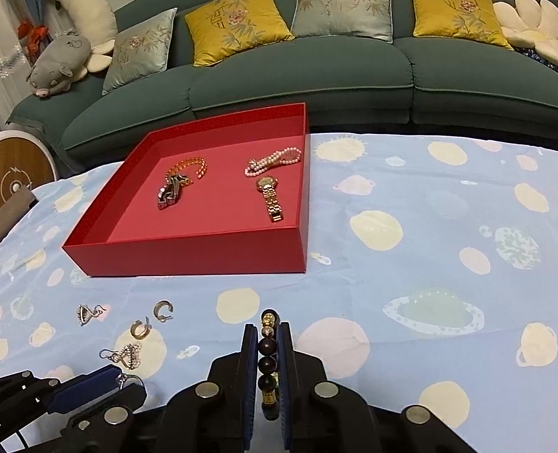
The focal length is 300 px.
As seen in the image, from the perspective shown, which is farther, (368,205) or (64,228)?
(64,228)

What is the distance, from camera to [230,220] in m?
0.296

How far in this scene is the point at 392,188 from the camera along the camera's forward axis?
285 mm

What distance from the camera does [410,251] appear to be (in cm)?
22.5

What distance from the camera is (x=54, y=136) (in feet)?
3.447

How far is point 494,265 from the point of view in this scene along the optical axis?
0.196 meters

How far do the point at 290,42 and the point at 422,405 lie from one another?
46.16 inches

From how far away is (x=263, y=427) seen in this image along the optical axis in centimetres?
14.8

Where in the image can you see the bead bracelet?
[268,358]

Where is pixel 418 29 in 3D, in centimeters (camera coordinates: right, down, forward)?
(55.6, -79.6, 89.8)

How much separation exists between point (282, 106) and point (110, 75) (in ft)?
4.381

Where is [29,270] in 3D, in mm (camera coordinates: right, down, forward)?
(-357, 54, 313)

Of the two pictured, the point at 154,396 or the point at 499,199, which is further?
the point at 499,199

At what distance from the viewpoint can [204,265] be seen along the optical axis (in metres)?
0.236

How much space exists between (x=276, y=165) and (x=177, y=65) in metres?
1.224

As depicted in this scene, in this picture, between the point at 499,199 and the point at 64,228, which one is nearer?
the point at 499,199

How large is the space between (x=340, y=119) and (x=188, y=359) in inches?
33.85

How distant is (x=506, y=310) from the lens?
6.54 inches
